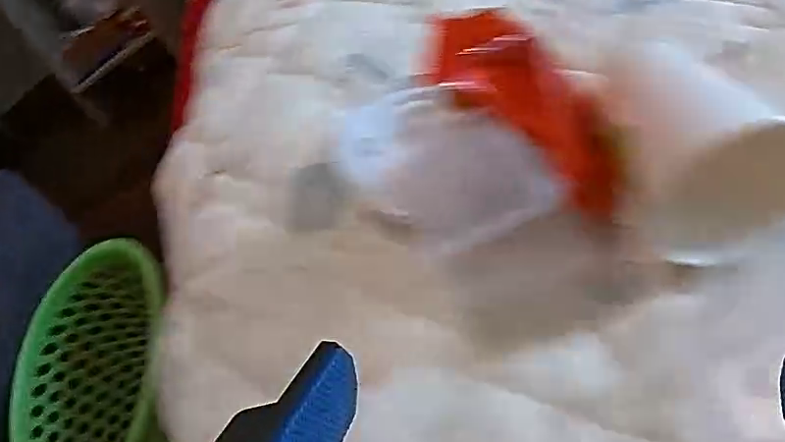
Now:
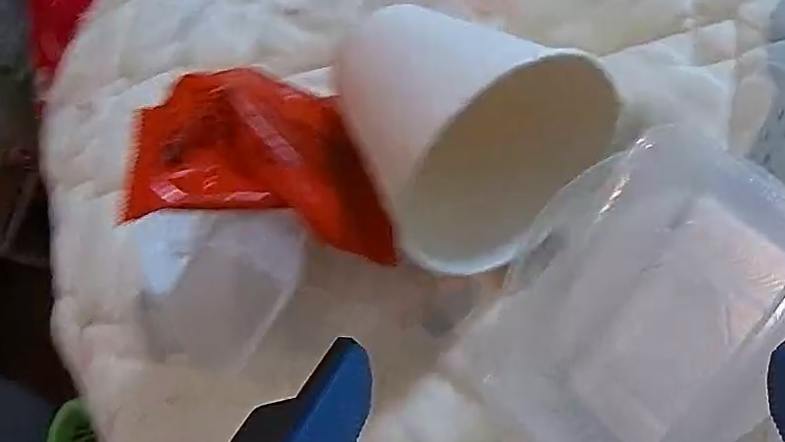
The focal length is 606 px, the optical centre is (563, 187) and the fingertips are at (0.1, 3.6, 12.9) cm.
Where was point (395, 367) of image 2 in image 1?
[559, 316]
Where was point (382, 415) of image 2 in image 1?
[530, 352]
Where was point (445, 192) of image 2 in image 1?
[694, 190]
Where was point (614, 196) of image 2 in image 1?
out of view
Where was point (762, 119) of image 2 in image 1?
out of view
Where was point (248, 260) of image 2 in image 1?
[497, 173]
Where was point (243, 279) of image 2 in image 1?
[485, 184]
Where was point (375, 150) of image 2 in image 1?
[647, 136]
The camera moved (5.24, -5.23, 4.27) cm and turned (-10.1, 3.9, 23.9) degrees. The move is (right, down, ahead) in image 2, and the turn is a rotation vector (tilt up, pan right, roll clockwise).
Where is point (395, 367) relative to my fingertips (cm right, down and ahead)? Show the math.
In image 1: (559, 316)
Lens distortion: small
With the camera's turn undone = (559, 316) rotated by (10.1, -3.9, -23.9) degrees = (549, 209)
Parallax in y = 209 − 367 = -158 px
Pixels from centre = 209 − 187 = 22 px
Depth = (focal length × move down − pixels from centre × move ahead) ÷ parallax = (606 × (-5.23) − 22 × 4.27) ÷ (-158) = (-3169.38 − 93.94) ÷ (-158) = -3263.32 ÷ (-158) = 20.7 cm
Right of the camera ≈ -6.1 cm
Down from the camera ≈ 6.5 cm
From the fingertips = (right, down, depth) − fingertips = (-6.1, 6.5, 20.7) − (0.1, 3.6, 12.9) = (-6.2, 2.9, 7.8) cm
Would the fingertips close on that exact spot? no
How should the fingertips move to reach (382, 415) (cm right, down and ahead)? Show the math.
In image 1: (530, 352)
Lens distortion: too large to triangulate
Estimated depth ≈ 19.0 cm
Right of the camera ≈ -6.2 cm
Down from the camera ≈ 7.8 cm
From the fingertips = (right, down, depth) − fingertips = (-6.2, 7.8, 19.0) − (0.1, 3.6, 12.9) = (-6.3, 4.2, 6.1) cm
Would the fingertips close on that exact spot? no
